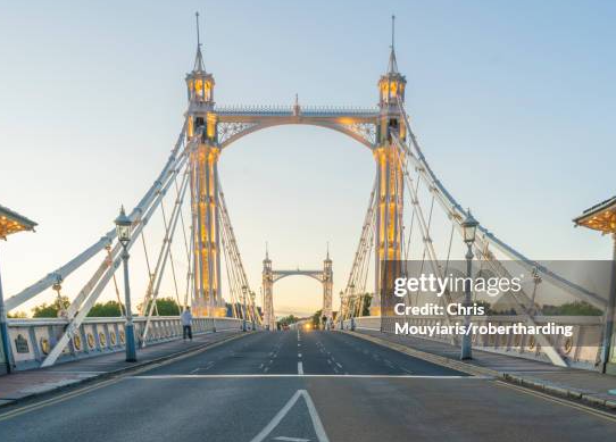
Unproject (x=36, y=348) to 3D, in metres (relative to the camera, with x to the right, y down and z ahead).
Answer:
(-8.13, 3.82, 19.39)

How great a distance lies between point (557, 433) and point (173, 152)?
1421 inches

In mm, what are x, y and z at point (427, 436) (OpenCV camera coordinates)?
(1667, 3002, 8902)

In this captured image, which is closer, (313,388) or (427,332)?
(313,388)

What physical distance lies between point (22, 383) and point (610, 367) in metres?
14.5

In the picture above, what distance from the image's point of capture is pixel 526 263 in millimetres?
21186

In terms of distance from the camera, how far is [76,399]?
42.6ft

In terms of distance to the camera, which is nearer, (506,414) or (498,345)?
(506,414)

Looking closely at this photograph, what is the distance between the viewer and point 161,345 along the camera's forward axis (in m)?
31.6

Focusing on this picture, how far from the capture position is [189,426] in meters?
9.71

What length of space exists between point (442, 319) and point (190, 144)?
85.7 feet

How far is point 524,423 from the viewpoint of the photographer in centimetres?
1014

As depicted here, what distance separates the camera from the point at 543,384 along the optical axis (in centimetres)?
1453

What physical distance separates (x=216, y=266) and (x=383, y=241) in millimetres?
14779

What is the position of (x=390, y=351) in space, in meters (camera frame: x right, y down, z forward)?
(3.82, 6.05, 29.66)

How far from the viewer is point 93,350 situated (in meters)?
24.2

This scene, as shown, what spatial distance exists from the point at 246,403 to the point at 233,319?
5415 centimetres

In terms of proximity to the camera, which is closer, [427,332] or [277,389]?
[277,389]

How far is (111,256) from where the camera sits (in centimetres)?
2503

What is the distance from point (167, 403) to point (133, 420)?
79.4 inches

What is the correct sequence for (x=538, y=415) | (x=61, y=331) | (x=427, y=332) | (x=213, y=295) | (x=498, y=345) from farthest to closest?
(x=213, y=295) → (x=427, y=332) → (x=498, y=345) → (x=61, y=331) → (x=538, y=415)

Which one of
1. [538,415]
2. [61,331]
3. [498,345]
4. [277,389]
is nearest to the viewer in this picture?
[538,415]

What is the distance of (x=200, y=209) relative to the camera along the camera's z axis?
2219 inches
